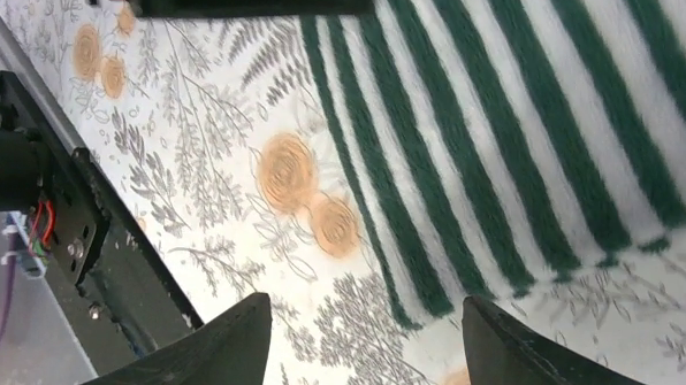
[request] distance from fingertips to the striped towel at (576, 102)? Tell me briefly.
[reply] 10.2 centimetres away.
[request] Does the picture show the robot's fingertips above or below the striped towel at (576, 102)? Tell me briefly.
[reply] In the picture, the robot's fingertips are below the striped towel at (576, 102).
